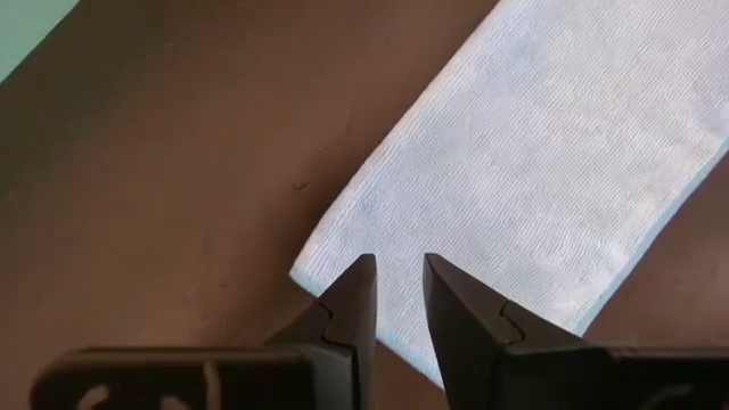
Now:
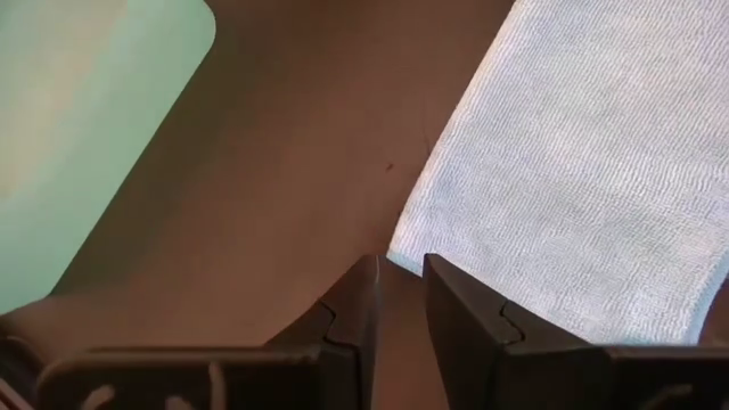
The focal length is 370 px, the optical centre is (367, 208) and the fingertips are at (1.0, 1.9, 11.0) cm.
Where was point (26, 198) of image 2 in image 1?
out of view
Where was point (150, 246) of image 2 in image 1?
out of view
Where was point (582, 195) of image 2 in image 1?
[493, 241]
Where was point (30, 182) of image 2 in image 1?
out of view
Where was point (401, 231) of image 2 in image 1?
[311, 250]
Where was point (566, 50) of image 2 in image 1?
[505, 98]
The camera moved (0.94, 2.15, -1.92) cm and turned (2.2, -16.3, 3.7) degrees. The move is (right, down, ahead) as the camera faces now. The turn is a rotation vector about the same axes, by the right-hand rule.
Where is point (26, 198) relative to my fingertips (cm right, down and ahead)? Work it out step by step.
Match in image 1: out of view, so can't triangulate
Estimated depth: about 19.1 cm
Right of the camera: about -17.8 cm
Down from the camera: about -0.5 cm
Offset = (right, down, depth) - fingertips = (-17.8, -0.5, 19.1) - (1.0, 1.9, 11.0) = (-18.8, -2.4, 8.1) cm
Would closing now pinch that exact spot? no
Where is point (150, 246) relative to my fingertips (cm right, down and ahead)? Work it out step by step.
Match in image 1: out of view, so can't triangulate
Estimated depth: about 24.2 cm
Right of the camera = (x - centre x) * depth / focal length = (150 - 367) * 24.2 / 370 = -14.2 cm
Down from the camera = (y - centre y) * depth / focal length = (246 - 208) * 24.2 / 370 = 2.5 cm
Offset = (right, down, depth) - fingertips = (-14.2, 2.5, 24.2) - (1.0, 1.9, 11.0) = (-15.2, 0.6, 13.2) cm
Would closing now pinch that exact spot? no
